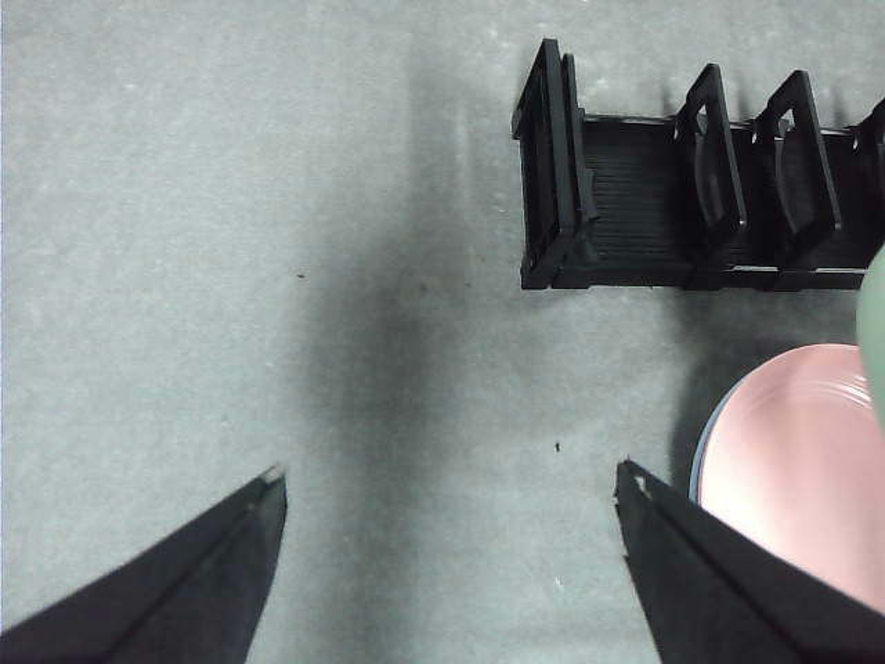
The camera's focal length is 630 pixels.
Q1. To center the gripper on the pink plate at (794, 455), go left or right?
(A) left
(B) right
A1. (B) right

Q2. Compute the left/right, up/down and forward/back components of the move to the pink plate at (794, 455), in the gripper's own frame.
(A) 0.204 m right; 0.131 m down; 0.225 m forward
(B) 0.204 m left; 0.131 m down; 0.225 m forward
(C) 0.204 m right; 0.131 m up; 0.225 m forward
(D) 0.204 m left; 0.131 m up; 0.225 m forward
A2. (A) 0.204 m right; 0.131 m down; 0.225 m forward

